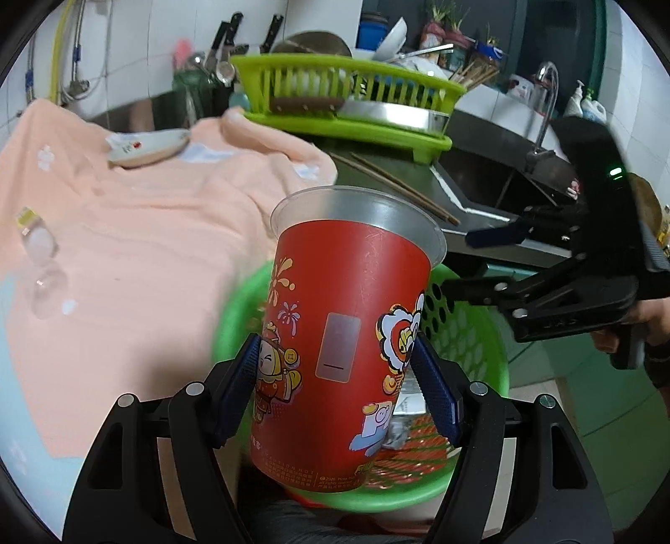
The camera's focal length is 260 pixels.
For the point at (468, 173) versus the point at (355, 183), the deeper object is the point at (468, 173).
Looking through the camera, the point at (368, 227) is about 3.6 inches away.
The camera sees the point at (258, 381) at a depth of 3.8 inches.
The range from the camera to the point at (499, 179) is 27.4 inches.
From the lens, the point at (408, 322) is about 3.8 inches away.
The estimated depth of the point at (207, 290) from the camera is 7.0 inches.
